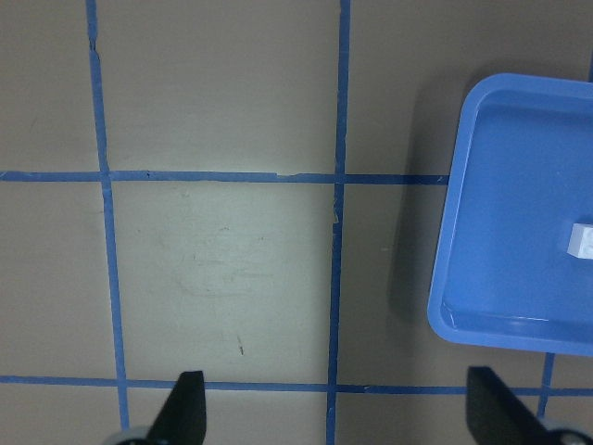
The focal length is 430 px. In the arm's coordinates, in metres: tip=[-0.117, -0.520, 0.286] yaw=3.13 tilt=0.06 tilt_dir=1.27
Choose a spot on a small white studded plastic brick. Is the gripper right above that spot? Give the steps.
Small white studded plastic brick: pixel (577, 250)
Going straight down, the gripper lands at: (317, 231)
Gap right in the picture ≈ 0.265 m
Gap up in the picture ≈ -0.022 m
Picture right, in the arm's axes = (cos(yaw), sin(yaw)) = (cos(3.13), sin(3.13)) = (-1.000, 0.012)
Picture up, in the arm's axes = (-sin(yaw), cos(yaw)) = (-0.012, -1.000)
Move = gap right × picture right + gap up × picture up = 0.265 × (-1.000, 0.012) + (-0.022) × (-0.012, -1.000) = (-0.265, 0.025) m
Goal = tip + move = (-0.117, -0.520) + (-0.265, 0.025) = (-0.382, -0.495) m
Distance to move = √((-0.265)² + 0.025²) = 0.266 m
Lined up (within 0.02 m)? 0.266 ≥ 0.02, so no
